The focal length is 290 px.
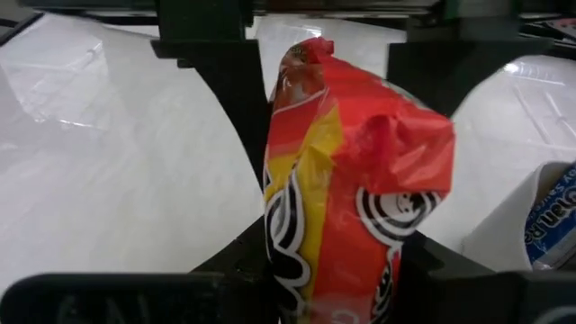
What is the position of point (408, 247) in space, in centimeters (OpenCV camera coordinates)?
(2.8, 2.0, 6.9)

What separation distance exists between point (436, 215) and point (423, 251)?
0.614ft

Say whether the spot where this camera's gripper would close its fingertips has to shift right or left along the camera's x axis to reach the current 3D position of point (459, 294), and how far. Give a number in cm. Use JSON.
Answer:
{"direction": "right", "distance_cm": 1.7}

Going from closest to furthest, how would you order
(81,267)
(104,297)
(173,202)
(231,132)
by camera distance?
(104,297)
(81,267)
(173,202)
(231,132)

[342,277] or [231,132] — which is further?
[231,132]

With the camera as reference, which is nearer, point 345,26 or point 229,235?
point 229,235

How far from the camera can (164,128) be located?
248mm

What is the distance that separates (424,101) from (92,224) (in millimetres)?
208

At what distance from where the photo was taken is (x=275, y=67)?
1.056ft

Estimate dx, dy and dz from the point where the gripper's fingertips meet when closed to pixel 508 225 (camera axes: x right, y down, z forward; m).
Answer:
(0.123, 0.019, 0.066)

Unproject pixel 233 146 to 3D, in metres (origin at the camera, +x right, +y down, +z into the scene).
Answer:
(-0.047, -0.015, 0.247)

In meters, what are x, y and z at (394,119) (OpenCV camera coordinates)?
(0.020, -0.009, 0.057)

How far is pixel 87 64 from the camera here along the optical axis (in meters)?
0.285

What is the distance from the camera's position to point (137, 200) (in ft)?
0.673

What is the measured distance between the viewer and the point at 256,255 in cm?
6.6

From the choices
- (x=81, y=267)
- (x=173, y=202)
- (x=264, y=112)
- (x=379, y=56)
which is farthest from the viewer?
(x=379, y=56)

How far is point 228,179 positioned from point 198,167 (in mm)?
26

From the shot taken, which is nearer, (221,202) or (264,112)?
(264,112)

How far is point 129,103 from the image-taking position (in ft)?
0.854

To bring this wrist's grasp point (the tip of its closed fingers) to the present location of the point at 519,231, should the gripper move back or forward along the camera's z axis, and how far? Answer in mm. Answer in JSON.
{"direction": "forward", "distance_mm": 55}

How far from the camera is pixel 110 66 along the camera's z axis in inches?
11.33

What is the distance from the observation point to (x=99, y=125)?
0.791ft

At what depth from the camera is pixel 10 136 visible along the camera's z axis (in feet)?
0.730

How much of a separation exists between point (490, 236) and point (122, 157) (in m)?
0.270

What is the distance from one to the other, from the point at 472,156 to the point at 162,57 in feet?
0.952

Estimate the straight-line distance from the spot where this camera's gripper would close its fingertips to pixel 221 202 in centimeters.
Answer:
12.0

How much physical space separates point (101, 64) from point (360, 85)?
312 mm
